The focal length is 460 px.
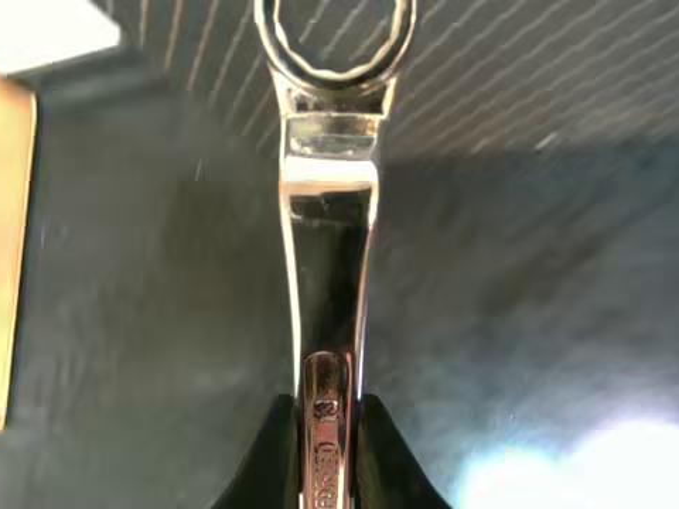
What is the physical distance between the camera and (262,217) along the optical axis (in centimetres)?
45.3

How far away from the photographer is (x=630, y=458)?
0.333 meters

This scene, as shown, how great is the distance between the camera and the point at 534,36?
0.264m

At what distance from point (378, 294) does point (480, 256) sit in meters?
0.091

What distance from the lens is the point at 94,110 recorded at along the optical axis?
54.5 centimetres

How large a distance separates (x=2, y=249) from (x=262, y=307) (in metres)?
0.338

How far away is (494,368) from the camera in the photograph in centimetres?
36.9

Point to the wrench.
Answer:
(327, 228)

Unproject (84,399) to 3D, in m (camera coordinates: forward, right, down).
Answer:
(0.491, -0.284, 0.161)

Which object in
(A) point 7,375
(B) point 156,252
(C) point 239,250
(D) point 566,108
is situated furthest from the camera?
(A) point 7,375

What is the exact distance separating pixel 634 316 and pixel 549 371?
0.235 feet

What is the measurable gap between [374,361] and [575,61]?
0.264 meters

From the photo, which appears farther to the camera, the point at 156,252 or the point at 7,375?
the point at 7,375

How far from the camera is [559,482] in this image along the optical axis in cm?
34.4

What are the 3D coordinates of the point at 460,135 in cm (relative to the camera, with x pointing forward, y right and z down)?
(37.9, 9.8, -9.7)

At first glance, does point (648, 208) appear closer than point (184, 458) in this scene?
Yes

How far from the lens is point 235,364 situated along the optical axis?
439mm

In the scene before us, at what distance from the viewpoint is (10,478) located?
0.510 metres
